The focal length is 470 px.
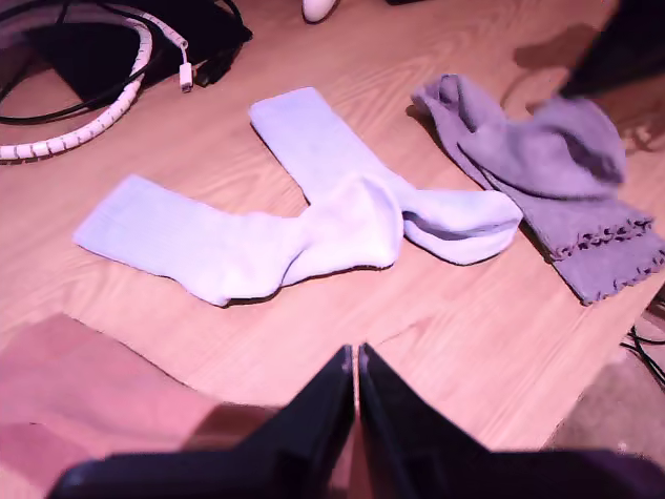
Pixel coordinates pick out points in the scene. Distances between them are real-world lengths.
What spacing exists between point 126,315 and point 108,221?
80mm

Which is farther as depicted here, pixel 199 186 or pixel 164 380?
pixel 199 186

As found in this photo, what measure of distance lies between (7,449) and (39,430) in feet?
0.107

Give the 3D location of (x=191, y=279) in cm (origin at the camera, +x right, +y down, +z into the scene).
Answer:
(-9.7, 2.1, 32.8)

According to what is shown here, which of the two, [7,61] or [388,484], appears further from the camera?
[7,61]

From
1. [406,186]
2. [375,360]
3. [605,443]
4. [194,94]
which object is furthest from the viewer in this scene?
[605,443]

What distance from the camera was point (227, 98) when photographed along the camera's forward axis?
0.449m

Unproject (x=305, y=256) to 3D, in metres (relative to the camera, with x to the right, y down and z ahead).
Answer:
(-0.019, 0.005, 0.322)

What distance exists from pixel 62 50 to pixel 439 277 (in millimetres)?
428

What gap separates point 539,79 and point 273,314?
1.141 ft

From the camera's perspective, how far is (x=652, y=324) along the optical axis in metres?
1.175

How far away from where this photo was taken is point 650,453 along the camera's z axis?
100.3 cm

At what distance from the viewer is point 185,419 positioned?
9.25 inches

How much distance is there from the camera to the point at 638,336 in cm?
115.6

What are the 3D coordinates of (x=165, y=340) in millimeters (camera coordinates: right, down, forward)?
(-108, 59, 309)

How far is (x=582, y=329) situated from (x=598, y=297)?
27 mm

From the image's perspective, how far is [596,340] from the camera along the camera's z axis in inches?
12.04

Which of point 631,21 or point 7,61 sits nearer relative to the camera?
point 631,21

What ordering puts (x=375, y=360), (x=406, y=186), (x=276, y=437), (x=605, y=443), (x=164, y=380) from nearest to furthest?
1. (x=276, y=437)
2. (x=375, y=360)
3. (x=164, y=380)
4. (x=406, y=186)
5. (x=605, y=443)

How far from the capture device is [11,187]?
0.386 m

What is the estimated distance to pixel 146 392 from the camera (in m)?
0.247

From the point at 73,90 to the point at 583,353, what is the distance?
1.570 feet

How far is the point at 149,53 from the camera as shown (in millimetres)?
457
